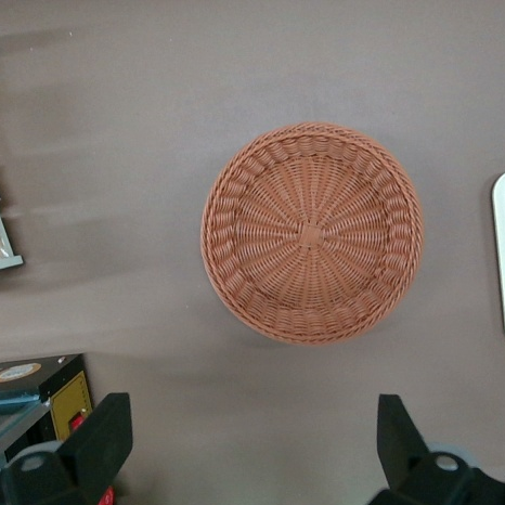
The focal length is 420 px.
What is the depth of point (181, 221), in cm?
60.3
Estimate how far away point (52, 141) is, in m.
0.58
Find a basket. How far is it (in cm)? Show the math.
Position in the image: (313, 224)
Opposite edges: (312, 122), (312, 344)
Apparent size = 344 - 122 = 222 px
True size ≈ 29.2 cm
Depth = focal length · true size / apparent size = 420 · 29.2 / 222 = 55.2 cm
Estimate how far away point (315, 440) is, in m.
0.66
